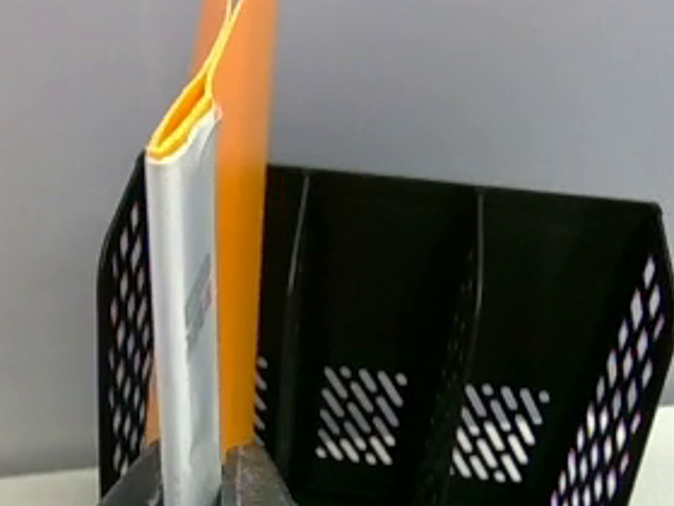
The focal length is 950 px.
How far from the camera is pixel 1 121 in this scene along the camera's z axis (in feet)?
1.553

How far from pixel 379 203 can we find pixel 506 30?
0.384 ft

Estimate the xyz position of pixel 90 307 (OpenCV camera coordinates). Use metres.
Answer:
(-0.151, 0.033, 0.566)

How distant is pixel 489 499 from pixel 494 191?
0.779ft

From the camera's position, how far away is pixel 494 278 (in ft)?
1.597

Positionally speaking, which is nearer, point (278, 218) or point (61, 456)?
point (278, 218)

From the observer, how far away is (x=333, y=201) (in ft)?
1.541

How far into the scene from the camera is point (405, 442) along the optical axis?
1.878 ft

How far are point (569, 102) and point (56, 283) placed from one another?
0.307m

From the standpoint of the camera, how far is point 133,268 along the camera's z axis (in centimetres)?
42.2

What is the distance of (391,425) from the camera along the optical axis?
0.573 m

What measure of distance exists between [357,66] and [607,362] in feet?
0.654

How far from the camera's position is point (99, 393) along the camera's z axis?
42.0 centimetres

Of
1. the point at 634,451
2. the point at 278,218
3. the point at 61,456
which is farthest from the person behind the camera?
the point at 61,456

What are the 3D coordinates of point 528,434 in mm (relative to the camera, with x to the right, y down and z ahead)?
(113, 109, 567)

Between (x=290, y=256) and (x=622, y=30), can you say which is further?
(x=622, y=30)

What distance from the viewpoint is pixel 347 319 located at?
514 mm

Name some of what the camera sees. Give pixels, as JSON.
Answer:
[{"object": "black mesh file organizer", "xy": [453, 374]}]
